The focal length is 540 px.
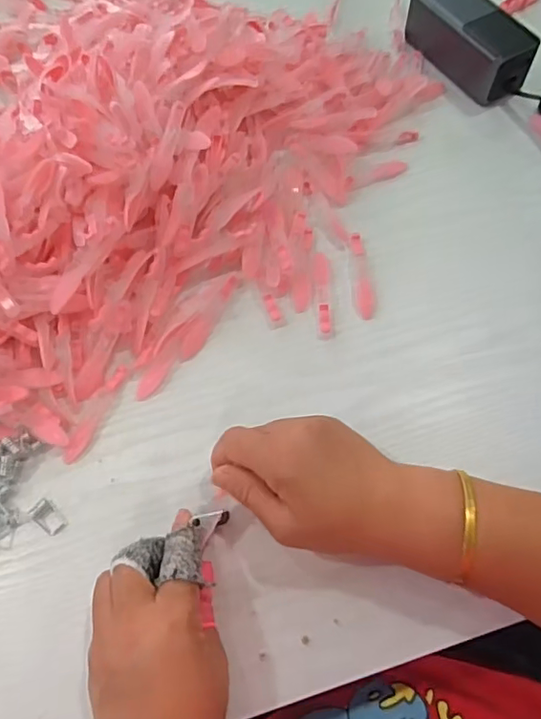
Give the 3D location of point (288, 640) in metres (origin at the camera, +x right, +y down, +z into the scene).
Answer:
(0.011, 0.169, 0.322)

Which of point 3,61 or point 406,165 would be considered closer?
point 406,165

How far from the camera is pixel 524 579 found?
0.908 ft

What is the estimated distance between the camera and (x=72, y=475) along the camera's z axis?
0.371m

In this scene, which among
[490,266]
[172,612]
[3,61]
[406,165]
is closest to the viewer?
[172,612]

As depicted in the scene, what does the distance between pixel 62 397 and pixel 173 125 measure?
22.8 centimetres

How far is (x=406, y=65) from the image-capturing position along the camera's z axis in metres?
0.536

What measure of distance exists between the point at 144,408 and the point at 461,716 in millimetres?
295

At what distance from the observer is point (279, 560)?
0.340 metres

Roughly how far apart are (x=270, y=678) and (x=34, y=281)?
310 millimetres

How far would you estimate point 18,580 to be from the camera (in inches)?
13.38

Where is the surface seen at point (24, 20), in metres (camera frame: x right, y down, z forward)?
(-0.267, -0.368, 0.587)

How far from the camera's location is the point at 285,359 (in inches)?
15.78

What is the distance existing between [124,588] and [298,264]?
0.265 meters

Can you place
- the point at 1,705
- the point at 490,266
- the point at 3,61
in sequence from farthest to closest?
the point at 3,61 > the point at 490,266 > the point at 1,705

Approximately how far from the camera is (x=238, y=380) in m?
0.393

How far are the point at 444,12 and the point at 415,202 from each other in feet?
0.640

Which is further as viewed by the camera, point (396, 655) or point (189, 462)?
point (189, 462)

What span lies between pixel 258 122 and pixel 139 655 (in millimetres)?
431

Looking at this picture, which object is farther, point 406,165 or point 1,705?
point 406,165

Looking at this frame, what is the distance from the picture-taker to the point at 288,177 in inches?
18.64

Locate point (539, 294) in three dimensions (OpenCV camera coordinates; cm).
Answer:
(20.9, -5.1, 41.8)

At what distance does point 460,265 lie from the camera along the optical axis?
0.428 m
